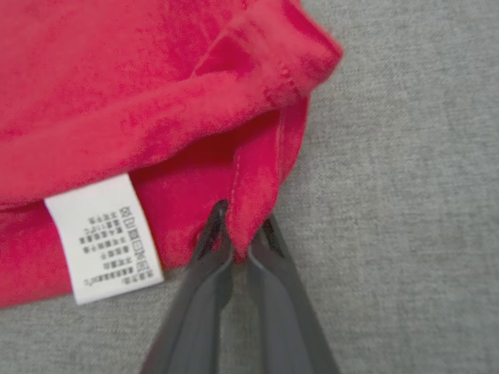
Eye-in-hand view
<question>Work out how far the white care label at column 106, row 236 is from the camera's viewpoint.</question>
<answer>8.6cm</answer>
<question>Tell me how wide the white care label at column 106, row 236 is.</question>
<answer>2.4cm</answer>
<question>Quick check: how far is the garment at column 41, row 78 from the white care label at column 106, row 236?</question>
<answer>7.9cm</answer>
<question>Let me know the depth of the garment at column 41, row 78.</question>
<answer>12.9cm</answer>
